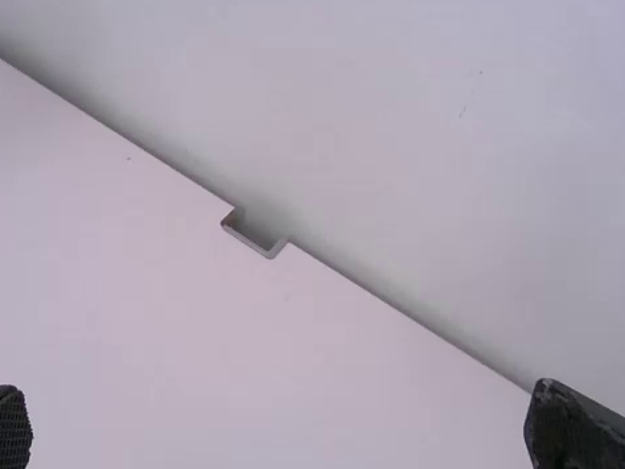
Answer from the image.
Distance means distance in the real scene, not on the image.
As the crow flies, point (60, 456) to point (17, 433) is 30.3 cm.
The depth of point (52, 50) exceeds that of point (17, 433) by 46.7 cm.
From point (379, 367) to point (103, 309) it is 23.8 cm.
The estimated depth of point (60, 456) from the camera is 34.2 cm.
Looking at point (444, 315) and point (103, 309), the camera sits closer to point (103, 309).
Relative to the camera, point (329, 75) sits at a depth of 41.0 cm.
